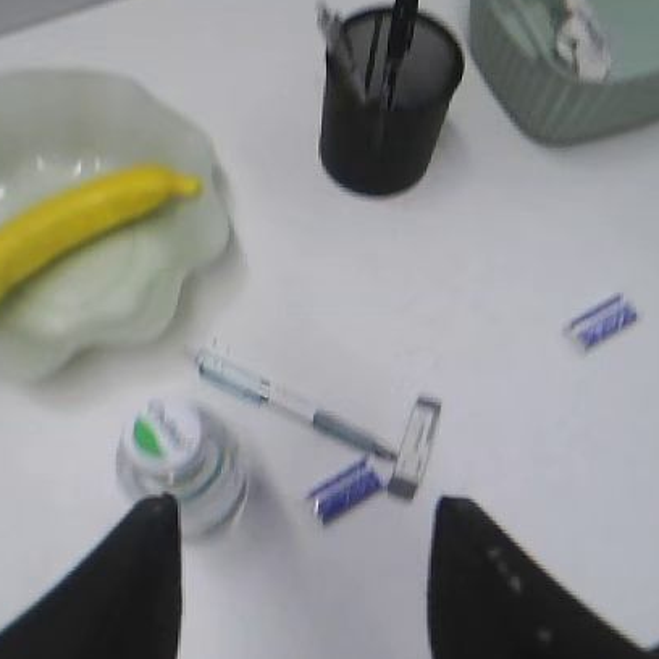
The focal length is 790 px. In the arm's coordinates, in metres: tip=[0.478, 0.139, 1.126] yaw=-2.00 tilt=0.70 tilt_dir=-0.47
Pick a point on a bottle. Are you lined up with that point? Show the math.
Bottle: at (178, 451)
Where the gripper would land if lowered vertically: (271, 607)
Offset right in the image ≈ -0.039 m
Offset up in the image ≈ 0.055 m
Image right, in the arm's axes = (cos(yaw), sin(yaw)) = (cos(-2.00), sin(-2.00)) = (-0.416, -0.909)
Image up, in the arm's axes = (-sin(yaw), cos(yaw)) = (0.909, -0.416)
Move = offset right × image right + offset up × image up = -0.039 × (-0.416, -0.909) + 0.055 × (0.909, -0.416) = (0.066, 0.013) m
New position = tip + move = (0.478, 0.139) + (0.066, 0.013) = (0.544, 0.152) m
Length of the move = √(0.066² + 0.013²) = 0.067 m
Lined up (within 0.02 m)? 0.067 ≥ 0.02, so no
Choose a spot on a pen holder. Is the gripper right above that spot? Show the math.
Pen holder: at (378, 134)
Where the gripper would land if lowered vertically: (271, 607)
Offset right in the image ≈ 0.058 m
Offset up in the image ≈ 0.266 m
Image right, in the arm's axes = (cos(yaw), sin(yaw)) = (cos(-2.00), sin(-2.00)) = (-0.416, -0.909)
Image up, in the arm's axes = (-sin(yaw), cos(yaw)) = (0.909, -0.416)
Move = offset right × image right + offset up × image up = 0.058 × (-0.416, -0.909) + 0.266 × (0.909, -0.416) = (0.218, -0.163) m
New position = tip + move = (0.478, 0.139) + (0.218, -0.163) = (0.696, -0.024) m
Length of the move = √(0.218² + (-0.163)²) = 0.272 m
Lined up (within 0.02 m)? 0.272 ≥ 0.02, so no
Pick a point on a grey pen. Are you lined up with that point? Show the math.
Grey pen: at (217, 370)
Where the gripper would land if lowered vertically: (271, 607)
Offset right in the image ≈ -0.036 m
Offset up in the image ≈ 0.139 m
Image right, in the arm's axes = (cos(yaw), sin(yaw)) = (cos(-2.00), sin(-2.00)) = (-0.416, -0.909)
Image up, in the arm's axes = (-sin(yaw), cos(yaw)) = (0.909, -0.416)
Move = offset right × image right + offset up × image up = -0.036 × (-0.416, -0.909) + 0.139 × (0.909, -0.416) = (0.141, -0.025) m
New position = tip + move = (0.478, 0.139) + (0.141, -0.025) = (0.619, 0.114) m
Length of the move = √(0.141² + (-0.025)²) = 0.143 m
Lined up (within 0.02 m)? 0.143 ≥ 0.02, so no
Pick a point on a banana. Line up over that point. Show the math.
Banana: at (67, 220)
Where the gripper would land if lowered vertically: (271, 607)
Offset right in the image ≈ -0.130 m
Offset up in the image ≈ 0.223 m
Image right, in the arm's axes = (cos(yaw), sin(yaw)) = (cos(-2.00), sin(-2.00)) = (-0.416, -0.909)
Image up, in the arm's axes = (-sin(yaw), cos(yaw)) = (0.909, -0.416)
Move = offset right × image right + offset up × image up = -0.130 × (-0.416, -0.909) + 0.223 × (0.909, -0.416) = (0.257, 0.025) m
New position = tip + move = (0.478, 0.139) + (0.257, 0.025) = (0.735, 0.164) m
Length of the move = √(0.257² + 0.025²) = 0.258 m
Lined up before the move (within 0.02 m)? 0.258 ≥ 0.02, so no
